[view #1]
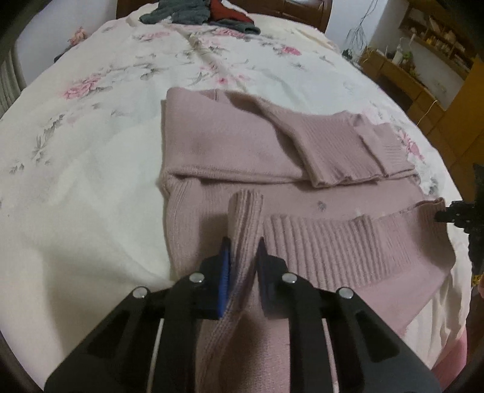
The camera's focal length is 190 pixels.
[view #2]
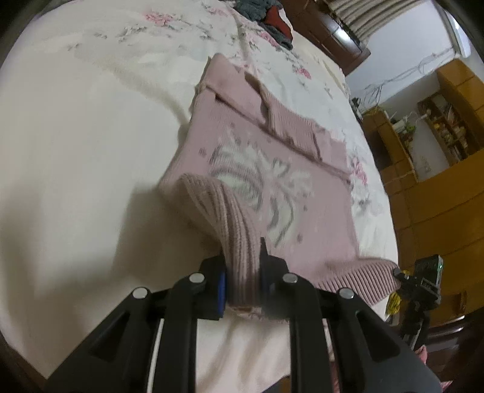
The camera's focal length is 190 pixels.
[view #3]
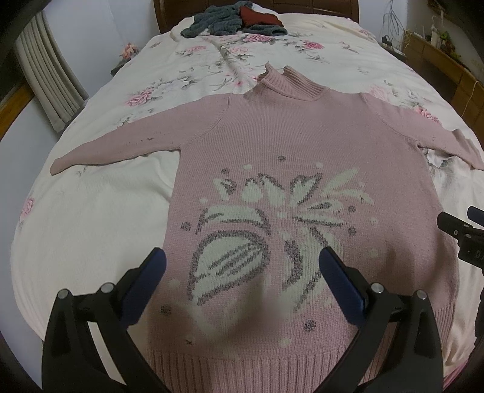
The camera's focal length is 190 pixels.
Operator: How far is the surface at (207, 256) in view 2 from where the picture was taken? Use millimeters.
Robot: 175 millimetres.
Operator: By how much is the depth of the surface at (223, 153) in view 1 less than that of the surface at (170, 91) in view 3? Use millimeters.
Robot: 246 millimetres.
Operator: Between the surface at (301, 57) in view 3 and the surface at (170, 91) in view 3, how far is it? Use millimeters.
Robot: 455 millimetres.
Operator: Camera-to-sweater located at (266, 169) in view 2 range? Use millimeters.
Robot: 283 millimetres.
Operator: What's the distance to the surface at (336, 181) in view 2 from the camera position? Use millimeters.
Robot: 431 millimetres.
